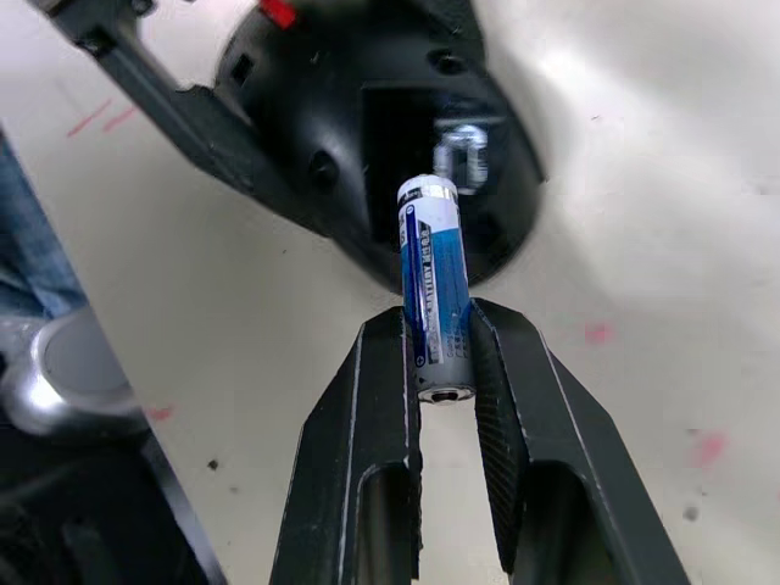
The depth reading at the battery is 10 centimetres.
